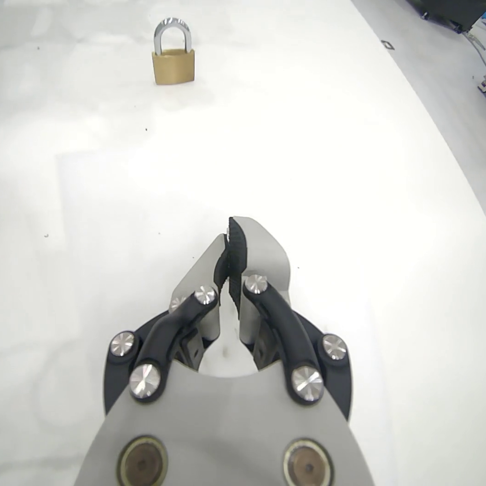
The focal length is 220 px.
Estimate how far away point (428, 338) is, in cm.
19.2
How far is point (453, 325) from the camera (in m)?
0.200
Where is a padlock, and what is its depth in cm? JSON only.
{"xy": [173, 63], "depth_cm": 23.2}
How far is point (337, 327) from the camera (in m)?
0.183
